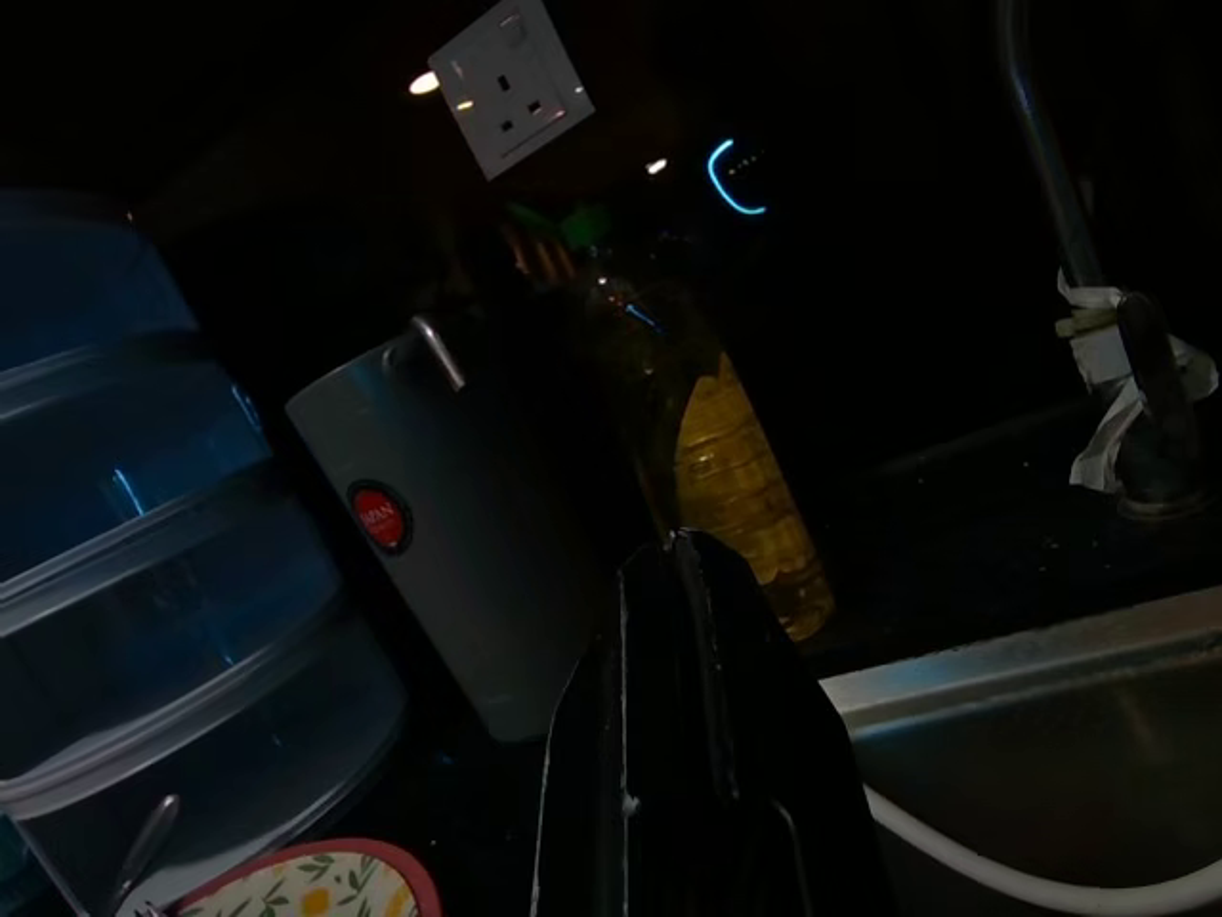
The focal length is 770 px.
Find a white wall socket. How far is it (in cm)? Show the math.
Location: (516, 94)
Edge pixels: (454, 112), (565, 53)
Size in pixels = √((565 - 454)² + (112 - 53)²) = 126 px
Actual size ≈ 8.0 cm
Depth = focal length · actual size / size in pixels = 770 · 8.0 / 126 = 48.9 cm
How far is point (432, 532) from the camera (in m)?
0.44
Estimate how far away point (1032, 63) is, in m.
0.34
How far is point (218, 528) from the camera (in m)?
0.48
